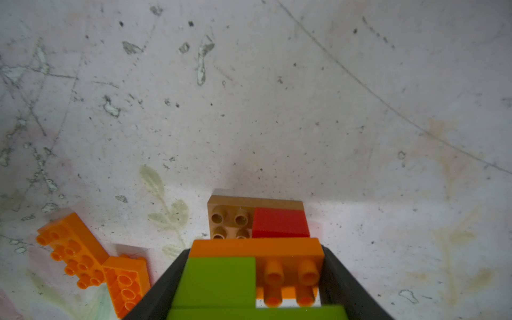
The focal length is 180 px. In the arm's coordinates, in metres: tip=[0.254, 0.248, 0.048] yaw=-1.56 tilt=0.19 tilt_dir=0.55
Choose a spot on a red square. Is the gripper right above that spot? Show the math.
Red square: at (279, 223)
Spot straight below the gripper: (254, 258)
Offset right in the picture ≈ 0.013 m
Offset up in the picture ≈ 0.011 m
Picture right, in the arm's axes = (cos(yaw), sin(yaw)) = (cos(-1.56), sin(-1.56)) = (0.011, -1.000)
Picture up, in the arm's axes = (-sin(yaw), cos(yaw)) = (1.000, 0.011)
Move = offset right × picture right + offset up × picture up = 0.013 × (0.011, -1.000) + 0.011 × (1.000, 0.011) = (0.011, -0.013) m
Target = tip + move = (0.254, 0.248) + (0.011, -0.013) = (0.265, 0.235) m
Length of the move = √(0.011² + (-0.013)²) = 0.017 m
Lined up (within 0.02 m)? 0.017 < 0.02, so yes
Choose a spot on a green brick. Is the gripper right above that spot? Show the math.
Green brick: at (218, 279)
Spot straight below the gripper: (254, 258)
Offset right in the picture ≈ -0.013 m
Offset up in the picture ≈ 0.009 m (measured in the arm's xy plane; from this camera angle, the point appears below the landing spot)
Picture right, in the arm's axes = (cos(yaw), sin(yaw)) = (cos(-1.56), sin(-1.56)) = (0.011, -1.000)
Picture up, in the arm's axes = (-sin(yaw), cos(yaw)) = (1.000, 0.011)
Move = offset right × picture right + offset up × picture up = -0.013 × (0.011, -1.000) + 0.009 × (1.000, 0.011) = (0.009, 0.013) m
Target = tip + move = (0.254, 0.248) + (0.009, 0.013) = (0.263, 0.261) m
Length of the move = √(0.009² + 0.013²) = 0.016 m
Lined up (within 0.02 m)? 0.016 < 0.02, so yes
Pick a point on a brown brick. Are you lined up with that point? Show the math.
Brown brick: at (227, 218)
Spot straight below the gripper: (254, 258)
Offset right in the picture ≈ -0.021 m
Offset up in the picture ≈ 0.004 m
Picture right, in the arm's axes = (cos(yaw), sin(yaw)) = (cos(-1.56), sin(-1.56)) = (0.011, -1.000)
Picture up, in the arm's axes = (-sin(yaw), cos(yaw)) = (1.000, 0.011)
Move = offset right × picture right + offset up × picture up = -0.021 × (0.011, -1.000) + 0.004 × (1.000, 0.011) = (0.004, 0.021) m
Target = tip + move = (0.254, 0.248) + (0.004, 0.021) = (0.258, 0.269) m
Length of the move = √(0.004² + 0.021²) = 0.021 m
Lined up (within 0.02 m)? 0.021 ≥ 0.02, so no
